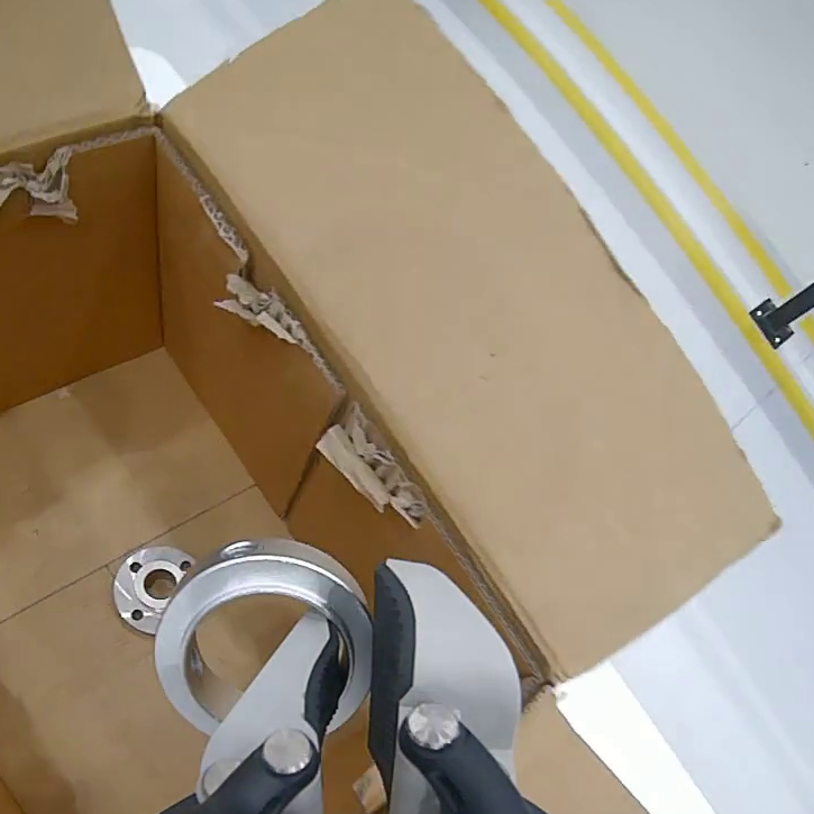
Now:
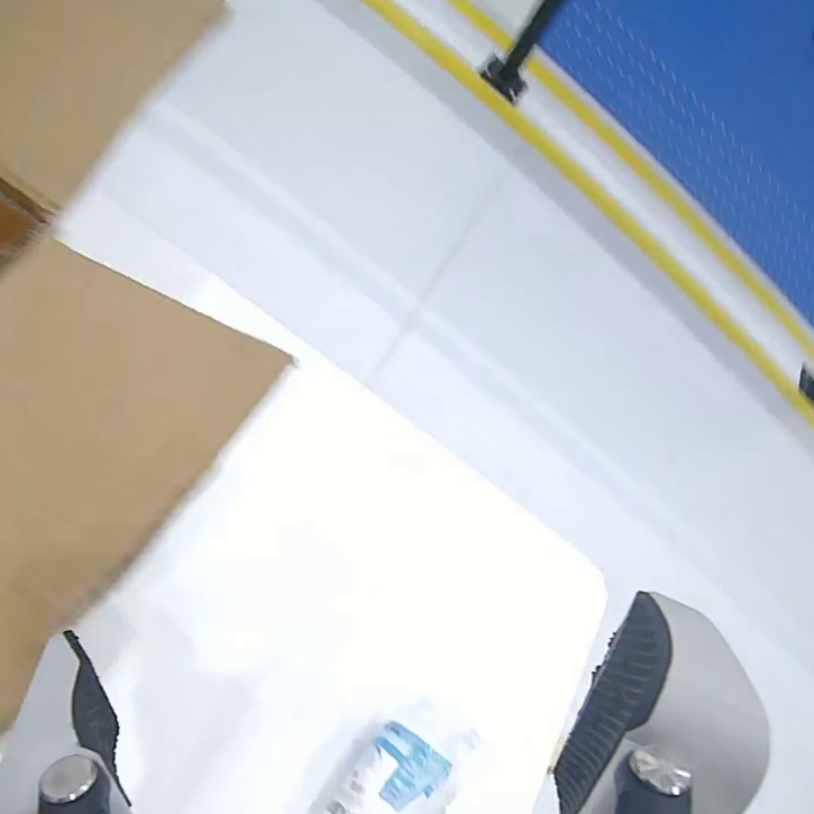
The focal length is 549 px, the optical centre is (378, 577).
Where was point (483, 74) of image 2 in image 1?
[752, 313]
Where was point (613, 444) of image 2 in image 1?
[782, 710]
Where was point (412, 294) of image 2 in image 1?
hidden
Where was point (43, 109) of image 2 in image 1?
[587, 581]
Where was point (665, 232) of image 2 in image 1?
out of view
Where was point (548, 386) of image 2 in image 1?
[730, 629]
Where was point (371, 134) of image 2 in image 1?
hidden
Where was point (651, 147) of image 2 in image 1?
out of view
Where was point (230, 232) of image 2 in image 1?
hidden
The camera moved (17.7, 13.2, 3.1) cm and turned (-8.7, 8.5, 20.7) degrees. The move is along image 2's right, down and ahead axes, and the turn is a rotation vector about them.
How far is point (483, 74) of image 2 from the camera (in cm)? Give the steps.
Match in image 1: (752, 313)
Lens distortion: too large to triangulate
Estimated depth ≈ 153.4 cm
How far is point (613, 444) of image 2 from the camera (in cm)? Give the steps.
Match in image 1: (782, 710)
Lens distortion: too large to triangulate
Estimated depth ≈ 141.5 cm
